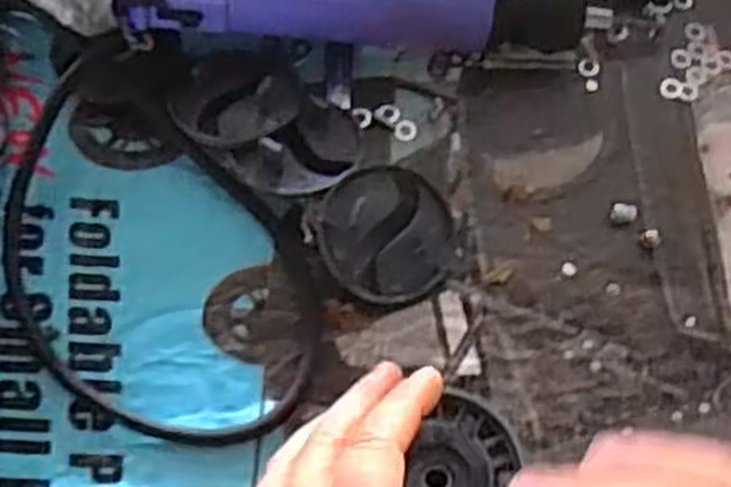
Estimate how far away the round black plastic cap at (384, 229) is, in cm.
39.0
